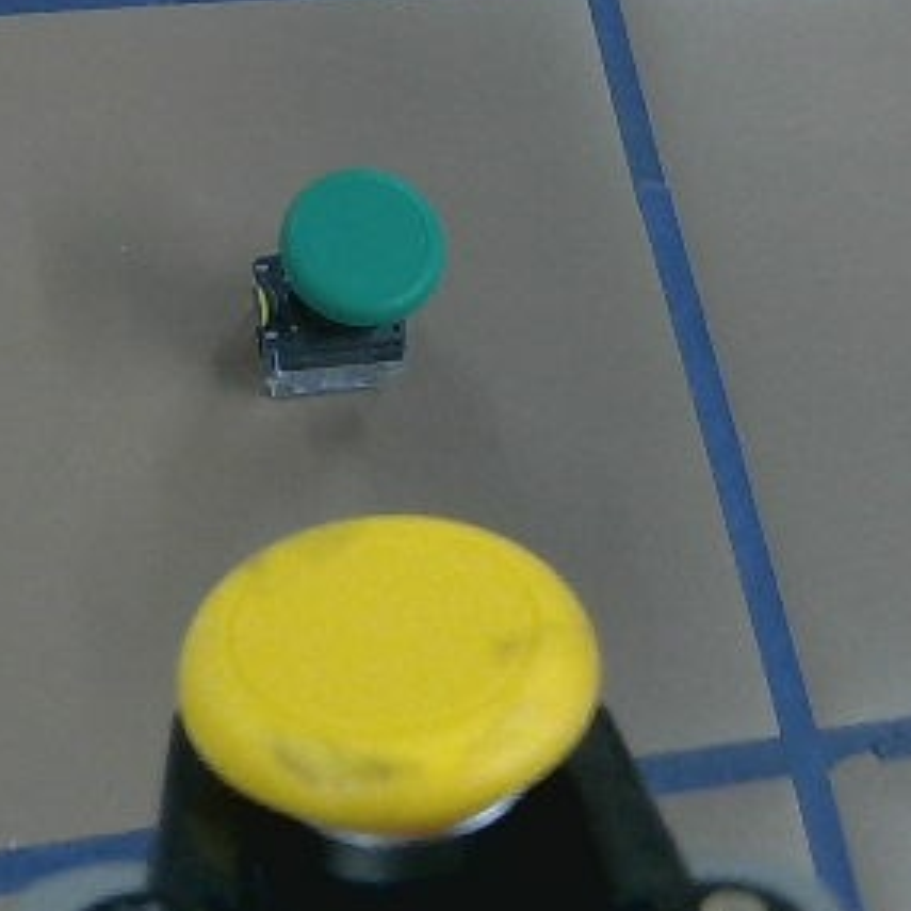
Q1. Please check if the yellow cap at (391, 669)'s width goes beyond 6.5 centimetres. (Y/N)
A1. N

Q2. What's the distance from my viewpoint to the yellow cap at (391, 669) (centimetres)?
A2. 14.4 centimetres

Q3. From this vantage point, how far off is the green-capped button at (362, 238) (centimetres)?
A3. 34.2 centimetres

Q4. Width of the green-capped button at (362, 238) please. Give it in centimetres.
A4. 3.7 centimetres

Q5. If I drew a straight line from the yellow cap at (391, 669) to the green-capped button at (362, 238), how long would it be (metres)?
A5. 0.203 metres

